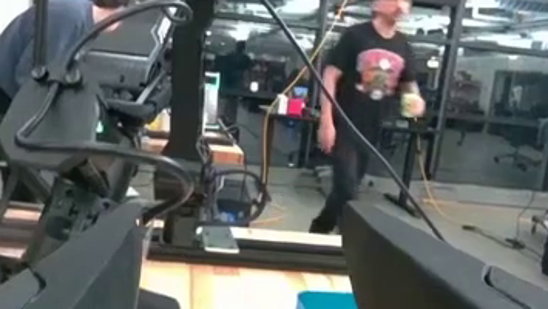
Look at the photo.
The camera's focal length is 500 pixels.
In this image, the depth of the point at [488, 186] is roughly 5.4 metres.
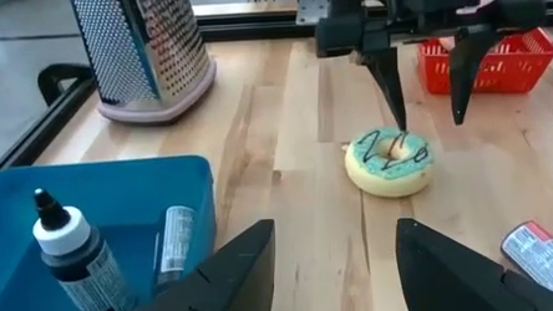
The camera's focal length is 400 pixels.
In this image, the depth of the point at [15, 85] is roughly 2.6 metres.
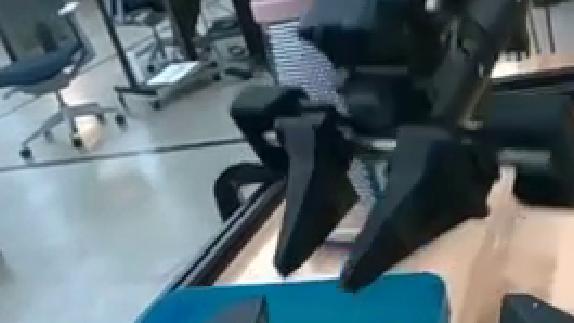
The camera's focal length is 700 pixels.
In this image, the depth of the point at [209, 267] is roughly 0.6 metres.
